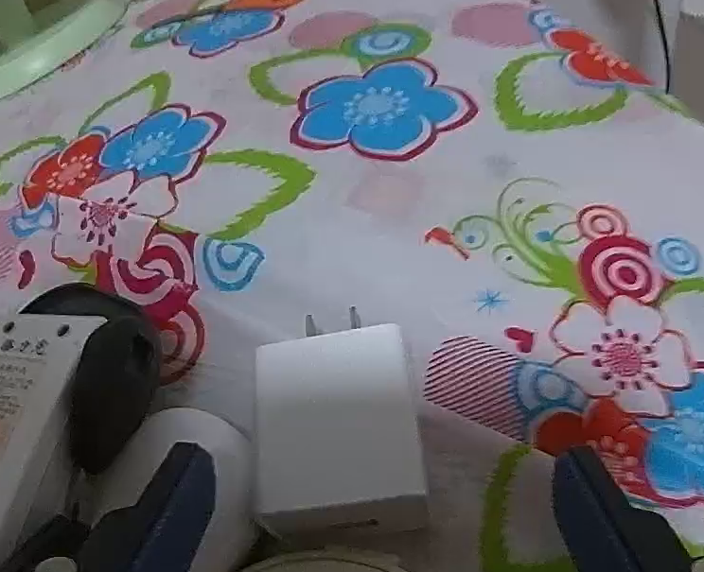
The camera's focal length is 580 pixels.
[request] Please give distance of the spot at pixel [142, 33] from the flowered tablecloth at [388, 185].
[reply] 29.6 centimetres or so.
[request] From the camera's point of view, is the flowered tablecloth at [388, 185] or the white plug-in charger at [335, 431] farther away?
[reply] The flowered tablecloth.
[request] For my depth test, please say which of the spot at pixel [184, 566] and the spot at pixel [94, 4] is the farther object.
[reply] The farther one is the spot at pixel [94, 4].
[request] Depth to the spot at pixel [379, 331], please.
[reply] Its depth is about 14.2 centimetres.
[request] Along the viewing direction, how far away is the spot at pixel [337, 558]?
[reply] Estimated at 12.1 centimetres.
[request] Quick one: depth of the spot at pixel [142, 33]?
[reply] Roughly 39.4 centimetres.
